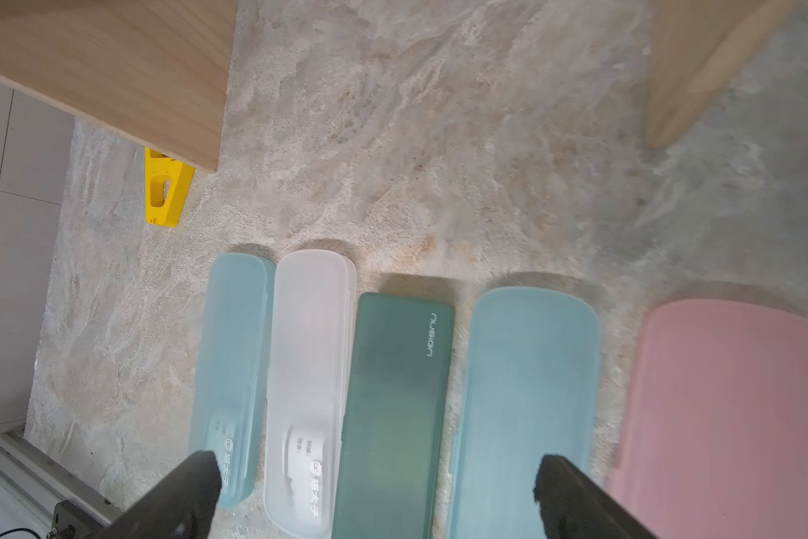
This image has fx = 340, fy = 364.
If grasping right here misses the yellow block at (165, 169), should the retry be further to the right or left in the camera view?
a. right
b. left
b
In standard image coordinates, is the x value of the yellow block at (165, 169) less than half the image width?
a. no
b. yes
b
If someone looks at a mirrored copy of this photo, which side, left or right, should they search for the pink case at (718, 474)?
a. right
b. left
b
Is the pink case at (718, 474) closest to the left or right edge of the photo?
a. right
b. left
a
